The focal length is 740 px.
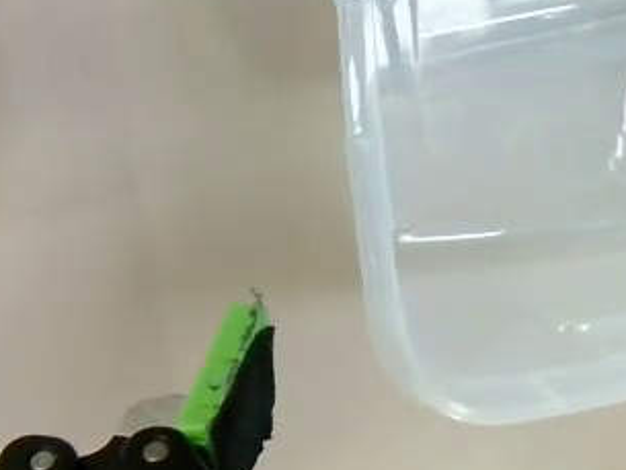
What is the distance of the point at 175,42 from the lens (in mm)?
363

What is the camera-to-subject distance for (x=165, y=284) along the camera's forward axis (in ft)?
1.250

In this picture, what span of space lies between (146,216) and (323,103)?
10.7 cm

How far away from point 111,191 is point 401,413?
0.197 m

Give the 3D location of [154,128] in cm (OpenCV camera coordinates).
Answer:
(-8.1, -5.2, 36.8)

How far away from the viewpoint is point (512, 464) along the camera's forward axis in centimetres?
42.6

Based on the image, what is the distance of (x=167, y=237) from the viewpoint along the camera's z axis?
1.239 ft

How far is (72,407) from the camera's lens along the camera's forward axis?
38.5 centimetres

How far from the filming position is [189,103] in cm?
36.9

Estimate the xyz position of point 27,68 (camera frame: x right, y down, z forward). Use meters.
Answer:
(-0.148, -0.080, 0.355)

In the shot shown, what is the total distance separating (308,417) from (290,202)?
11.9cm

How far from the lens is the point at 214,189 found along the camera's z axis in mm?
377

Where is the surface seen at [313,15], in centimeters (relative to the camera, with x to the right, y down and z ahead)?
(-0.2, -11.2, 37.0)

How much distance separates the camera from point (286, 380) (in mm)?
398

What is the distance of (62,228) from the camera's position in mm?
370

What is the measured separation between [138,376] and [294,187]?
5.14 inches

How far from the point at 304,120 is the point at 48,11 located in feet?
0.474
